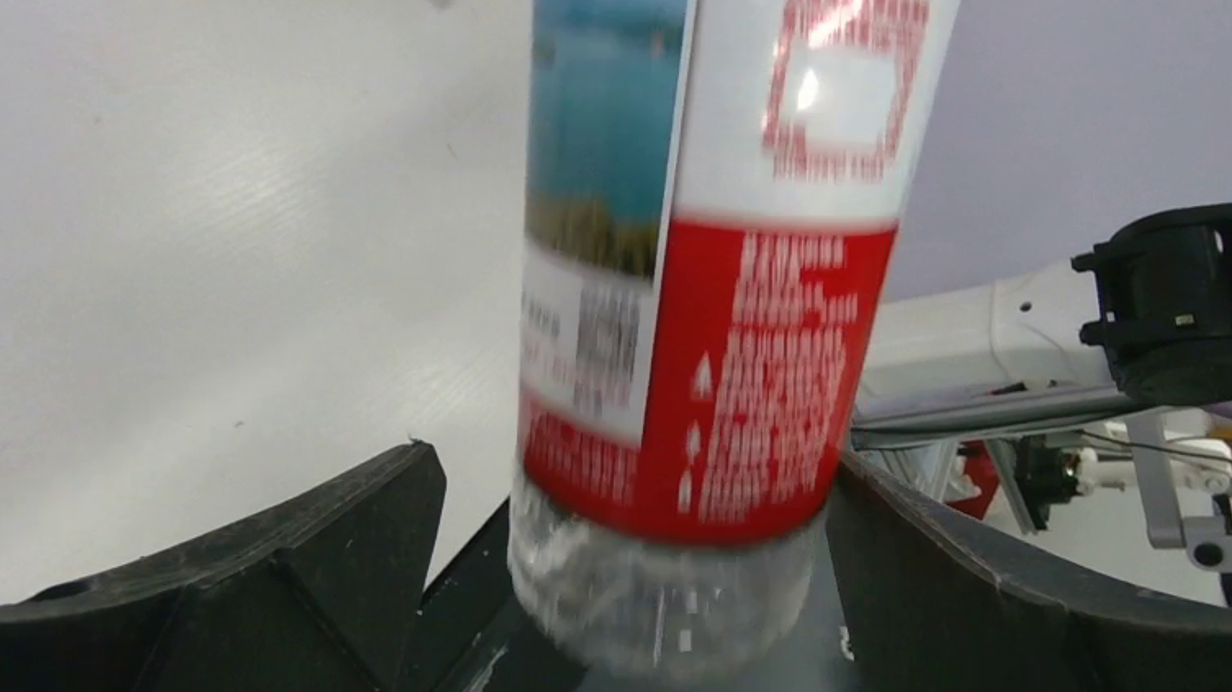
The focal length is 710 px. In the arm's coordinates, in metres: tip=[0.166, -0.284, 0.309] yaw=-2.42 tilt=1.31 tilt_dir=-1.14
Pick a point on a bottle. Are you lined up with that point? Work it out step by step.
Bottle: at (730, 95)
Where the gripper would land if lowered straight down: (195, 534)
Offset right in the picture ≈ -0.044 m, ignoring height (the point only appears right of the landing spot because of the viewpoint)
Offset up in the picture ≈ 0.032 m
Picture right, in the arm's axes = (cos(yaw), sin(yaw)) = (cos(-2.42), sin(-2.42)) = (-0.751, -0.661)
Picture up, in the arm's axes = (-sin(yaw), cos(yaw)) = (0.661, -0.751)
Move = offset right · picture right + offset up · picture up = -0.044 · (-0.751, -0.661) + 0.032 · (0.661, -0.751) = (0.054, 0.005) m
Target = tip + move = (0.166, -0.284) + (0.054, 0.005) = (0.220, -0.279) m
Distance to move = √(0.054² + 0.005²) = 0.054 m
Lined up (within 0.02 m)? 0.054 ≥ 0.02, so no
